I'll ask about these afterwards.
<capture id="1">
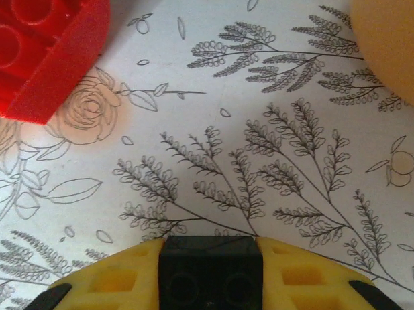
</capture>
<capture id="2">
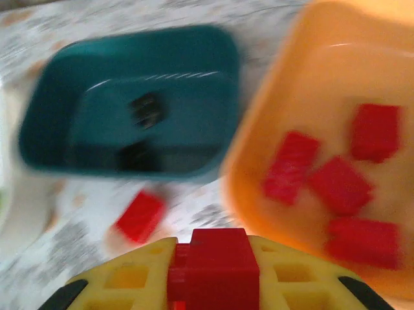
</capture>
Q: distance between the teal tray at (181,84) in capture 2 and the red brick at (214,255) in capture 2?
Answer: About 0.273 m
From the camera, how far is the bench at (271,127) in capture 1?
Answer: About 0.097 m
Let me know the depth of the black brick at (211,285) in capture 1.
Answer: About 0.079 m
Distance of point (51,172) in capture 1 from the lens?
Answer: About 0.097 m
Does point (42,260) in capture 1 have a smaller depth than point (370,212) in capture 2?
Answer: Yes
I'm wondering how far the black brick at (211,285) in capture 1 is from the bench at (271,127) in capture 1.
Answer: About 0.057 m
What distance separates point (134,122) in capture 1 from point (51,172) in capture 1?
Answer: About 0.036 m
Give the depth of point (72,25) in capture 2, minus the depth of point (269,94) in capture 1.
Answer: 0.329 m
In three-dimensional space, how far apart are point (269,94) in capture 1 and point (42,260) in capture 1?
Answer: About 0.105 m
